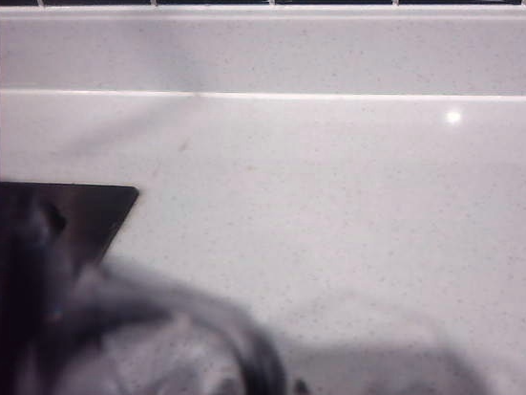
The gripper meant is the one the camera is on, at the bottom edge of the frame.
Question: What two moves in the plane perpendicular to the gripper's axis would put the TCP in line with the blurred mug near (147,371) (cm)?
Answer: 4.7 cm to the left / 4.5 cm down

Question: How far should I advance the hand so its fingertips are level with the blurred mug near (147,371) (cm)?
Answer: 3.9 cm

